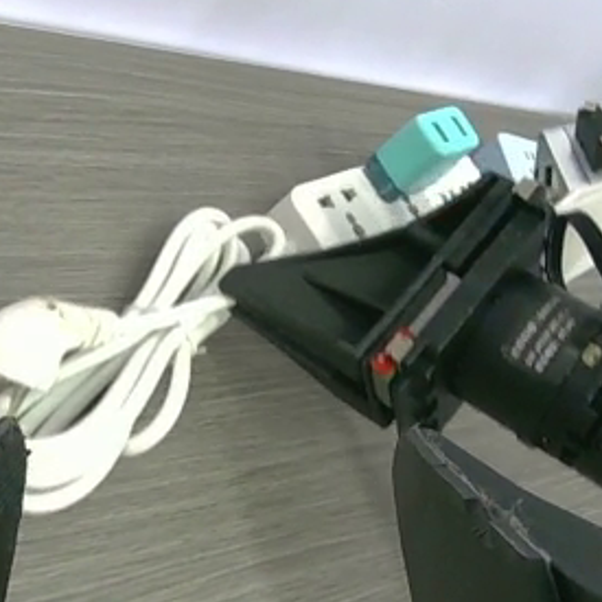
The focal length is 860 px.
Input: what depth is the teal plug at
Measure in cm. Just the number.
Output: 46
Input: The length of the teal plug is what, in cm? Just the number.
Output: 6
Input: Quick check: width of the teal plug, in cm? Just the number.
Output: 3
